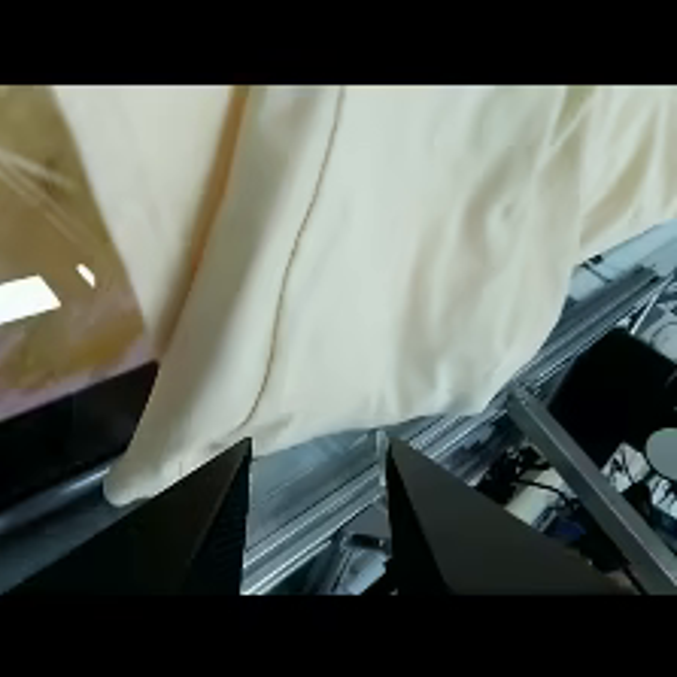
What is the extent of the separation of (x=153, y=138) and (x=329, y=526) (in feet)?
0.91

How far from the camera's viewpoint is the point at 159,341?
27.0 cm

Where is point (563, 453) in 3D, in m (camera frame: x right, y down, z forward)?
(0.163, 0.084, 0.532)

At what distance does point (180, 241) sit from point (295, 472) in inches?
7.94

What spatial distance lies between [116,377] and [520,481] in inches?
18.84

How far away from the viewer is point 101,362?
0.830 feet

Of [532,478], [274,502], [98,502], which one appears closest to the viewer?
[98,502]

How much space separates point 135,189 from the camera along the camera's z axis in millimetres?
217

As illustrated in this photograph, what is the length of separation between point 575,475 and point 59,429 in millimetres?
383

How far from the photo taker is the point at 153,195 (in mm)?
223

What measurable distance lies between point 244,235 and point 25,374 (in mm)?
85

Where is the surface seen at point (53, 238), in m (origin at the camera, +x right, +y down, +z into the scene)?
(-0.081, -0.029, 0.205)

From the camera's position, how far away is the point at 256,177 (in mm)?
243

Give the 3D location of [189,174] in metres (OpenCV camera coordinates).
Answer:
(-0.047, -0.052, 0.229)

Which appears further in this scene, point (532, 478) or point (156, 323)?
point (532, 478)

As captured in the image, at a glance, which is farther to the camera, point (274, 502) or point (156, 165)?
point (274, 502)

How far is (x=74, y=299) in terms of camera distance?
0.23 m

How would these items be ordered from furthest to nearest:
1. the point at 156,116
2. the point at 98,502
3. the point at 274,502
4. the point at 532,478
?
1. the point at 532,478
2. the point at 274,502
3. the point at 98,502
4. the point at 156,116

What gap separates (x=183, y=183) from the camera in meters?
0.23

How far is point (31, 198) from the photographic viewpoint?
192 mm

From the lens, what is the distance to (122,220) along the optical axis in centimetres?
22.0
